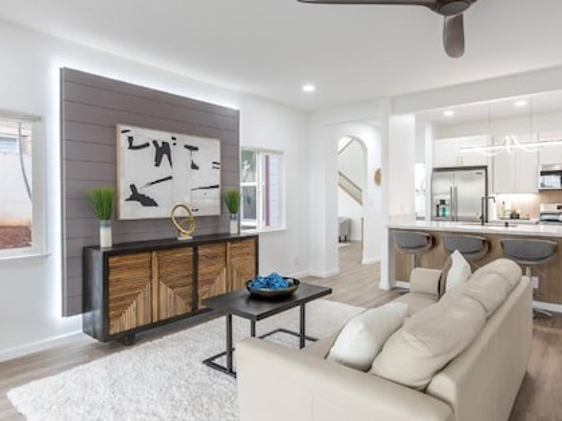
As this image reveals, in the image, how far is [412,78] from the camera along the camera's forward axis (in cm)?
446

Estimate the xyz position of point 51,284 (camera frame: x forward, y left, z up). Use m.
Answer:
(3.51, 2.02, -0.66)

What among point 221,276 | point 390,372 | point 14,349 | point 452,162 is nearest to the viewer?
point 390,372

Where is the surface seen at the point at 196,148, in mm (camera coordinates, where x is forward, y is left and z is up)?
(4520, 973, 731)

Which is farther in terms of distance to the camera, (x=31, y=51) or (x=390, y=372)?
(x=31, y=51)

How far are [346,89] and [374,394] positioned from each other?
174 inches

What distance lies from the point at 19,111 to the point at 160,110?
1.26m

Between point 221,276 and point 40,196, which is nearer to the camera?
point 40,196

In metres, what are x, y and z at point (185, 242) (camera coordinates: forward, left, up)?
(3.94, 0.96, -0.32)

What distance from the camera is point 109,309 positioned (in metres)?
3.32

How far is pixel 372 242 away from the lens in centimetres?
763

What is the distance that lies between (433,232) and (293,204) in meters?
2.23

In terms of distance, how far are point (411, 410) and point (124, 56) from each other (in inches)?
161

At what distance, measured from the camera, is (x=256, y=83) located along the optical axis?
482cm

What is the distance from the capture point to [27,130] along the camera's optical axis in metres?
3.45

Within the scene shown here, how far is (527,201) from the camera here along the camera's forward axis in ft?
21.4

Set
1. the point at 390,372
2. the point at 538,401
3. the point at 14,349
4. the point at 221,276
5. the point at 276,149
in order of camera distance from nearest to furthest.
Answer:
the point at 390,372, the point at 538,401, the point at 14,349, the point at 221,276, the point at 276,149

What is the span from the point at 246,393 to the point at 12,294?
2.64 meters

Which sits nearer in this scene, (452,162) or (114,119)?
(114,119)

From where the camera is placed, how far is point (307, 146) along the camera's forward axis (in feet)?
20.9

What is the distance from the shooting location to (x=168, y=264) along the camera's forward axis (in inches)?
148

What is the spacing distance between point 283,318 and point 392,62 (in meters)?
2.97

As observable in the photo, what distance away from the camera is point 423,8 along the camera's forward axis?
2725mm
